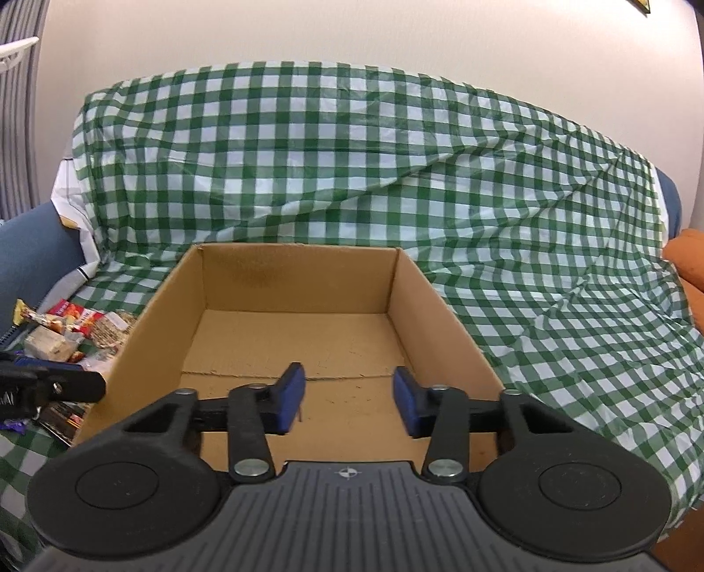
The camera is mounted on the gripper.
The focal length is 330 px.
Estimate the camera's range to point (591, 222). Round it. 28in
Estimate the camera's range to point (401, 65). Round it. 26in
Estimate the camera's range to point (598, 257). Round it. 28in
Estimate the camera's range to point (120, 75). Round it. 23in
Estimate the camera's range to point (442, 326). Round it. 12in
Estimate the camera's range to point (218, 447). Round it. 9in
